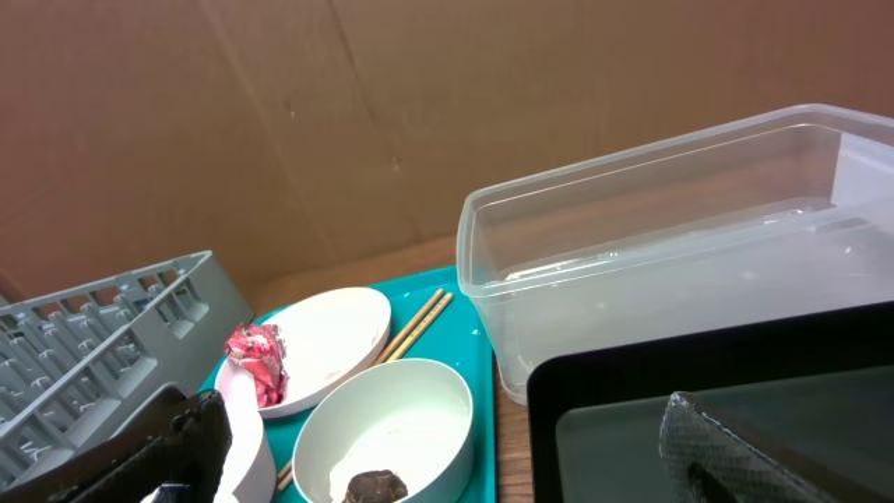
Question: To put the black tray at pixel (796, 372) dead centre, is aiming the camera a bit more to the right the correct fix?
Answer: yes

Question: If you stood in front of the camera looking at it, would the black tray at pixel (796, 372) be on your right?
Answer: no

